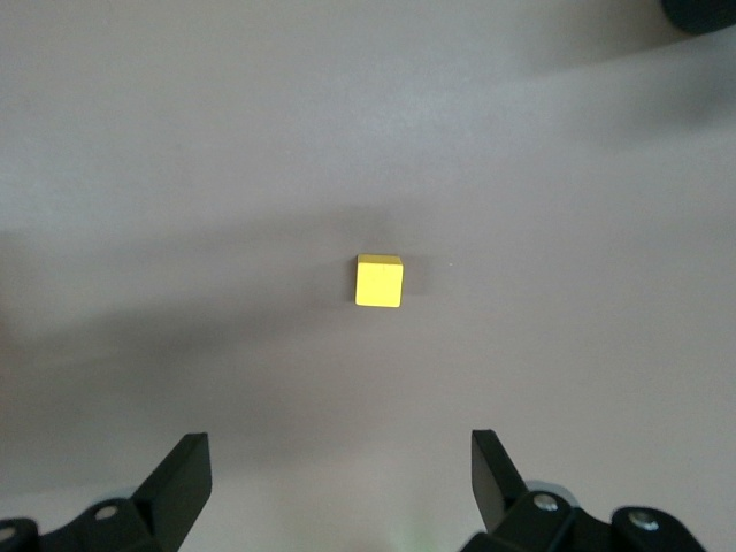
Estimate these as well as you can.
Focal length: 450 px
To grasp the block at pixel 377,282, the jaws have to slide right.
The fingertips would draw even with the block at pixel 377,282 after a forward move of 337mm.
